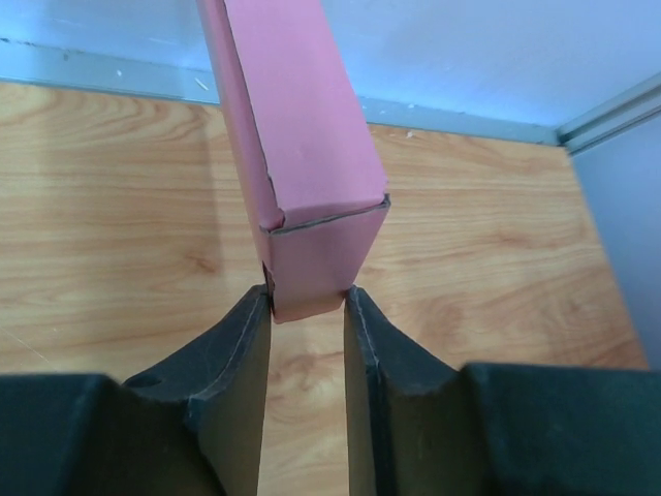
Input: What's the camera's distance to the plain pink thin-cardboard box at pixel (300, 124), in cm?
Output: About 8.3 cm.
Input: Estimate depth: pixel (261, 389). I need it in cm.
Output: Roughly 11.7 cm.
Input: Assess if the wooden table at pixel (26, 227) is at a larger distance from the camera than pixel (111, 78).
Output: no
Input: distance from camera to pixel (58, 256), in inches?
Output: 6.9 in, roughly.
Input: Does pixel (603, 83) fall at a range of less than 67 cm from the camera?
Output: yes
